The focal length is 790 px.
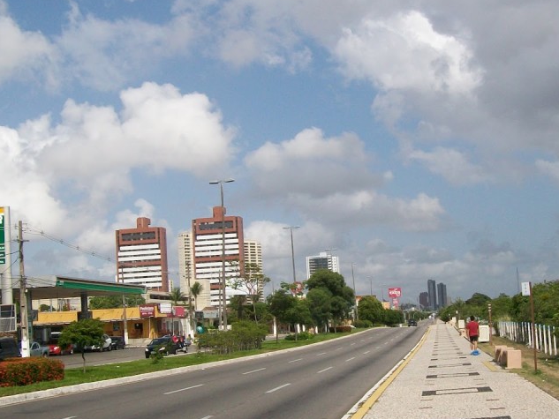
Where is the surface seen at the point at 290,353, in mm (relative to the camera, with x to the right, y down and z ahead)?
(676, 9239, 50586)

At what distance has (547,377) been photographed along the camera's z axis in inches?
818

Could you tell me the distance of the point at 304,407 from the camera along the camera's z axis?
690 inches

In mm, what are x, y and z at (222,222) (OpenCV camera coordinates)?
(-4155, 1024, 59729)

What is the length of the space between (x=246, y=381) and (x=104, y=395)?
4.86 meters

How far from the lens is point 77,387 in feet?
88.6

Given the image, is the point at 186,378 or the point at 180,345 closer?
the point at 186,378

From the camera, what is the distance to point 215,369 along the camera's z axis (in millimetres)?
36800

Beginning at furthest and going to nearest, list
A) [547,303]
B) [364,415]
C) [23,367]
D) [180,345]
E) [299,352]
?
[180,345], [299,352], [547,303], [23,367], [364,415]

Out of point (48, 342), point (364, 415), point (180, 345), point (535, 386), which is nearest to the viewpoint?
point (364, 415)

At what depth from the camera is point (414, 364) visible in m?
30.2

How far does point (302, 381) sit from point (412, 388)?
21.5ft

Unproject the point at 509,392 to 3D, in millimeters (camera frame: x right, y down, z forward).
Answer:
(5061, 4034, 16948)

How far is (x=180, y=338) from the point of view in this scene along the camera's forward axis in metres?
67.5

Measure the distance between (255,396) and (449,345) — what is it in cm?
3000

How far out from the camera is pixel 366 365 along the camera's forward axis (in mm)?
32949

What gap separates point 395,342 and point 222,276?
15.7m

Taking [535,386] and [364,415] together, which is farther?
[535,386]

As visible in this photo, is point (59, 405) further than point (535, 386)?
Yes

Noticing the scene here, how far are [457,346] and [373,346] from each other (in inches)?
419

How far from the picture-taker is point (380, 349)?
49.5 meters

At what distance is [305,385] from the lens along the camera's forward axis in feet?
78.2

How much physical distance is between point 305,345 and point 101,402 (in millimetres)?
42185
